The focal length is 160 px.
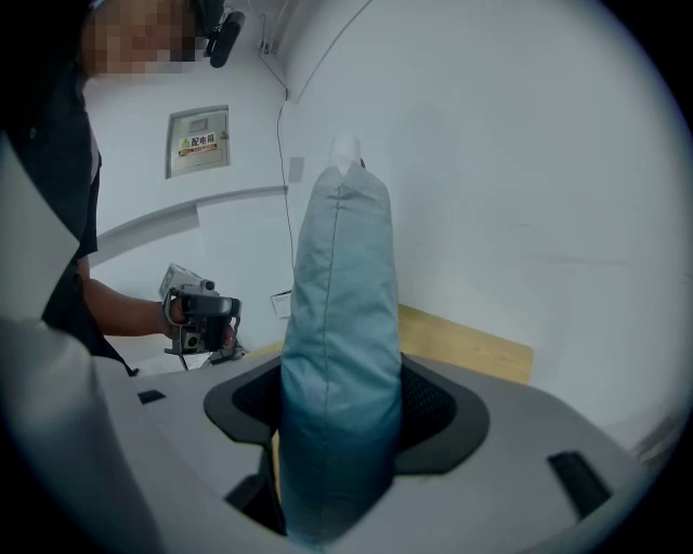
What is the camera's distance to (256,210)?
3.411 feet

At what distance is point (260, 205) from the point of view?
1.047 metres

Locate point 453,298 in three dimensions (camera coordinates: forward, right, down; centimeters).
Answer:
(45.9, 33.1, 7.4)

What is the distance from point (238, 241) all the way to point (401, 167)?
3.607 feet

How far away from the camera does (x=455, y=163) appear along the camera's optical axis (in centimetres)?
34.2

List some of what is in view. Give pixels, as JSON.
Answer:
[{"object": "sleeve", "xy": [341, 358]}]

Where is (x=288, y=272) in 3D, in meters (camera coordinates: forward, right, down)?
(1.223, -0.455, -0.018)

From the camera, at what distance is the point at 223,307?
198 millimetres

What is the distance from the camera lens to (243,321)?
44.08 inches

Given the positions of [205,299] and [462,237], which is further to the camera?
[462,237]

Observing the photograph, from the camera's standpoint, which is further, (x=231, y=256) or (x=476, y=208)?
(x=231, y=256)

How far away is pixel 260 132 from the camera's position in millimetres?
913

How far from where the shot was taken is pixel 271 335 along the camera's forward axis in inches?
48.56

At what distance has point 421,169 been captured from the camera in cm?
42.7

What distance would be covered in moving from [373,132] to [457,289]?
25.32 inches

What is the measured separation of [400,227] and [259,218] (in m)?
0.989

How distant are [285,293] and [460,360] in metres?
1.190

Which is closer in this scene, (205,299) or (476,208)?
(205,299)
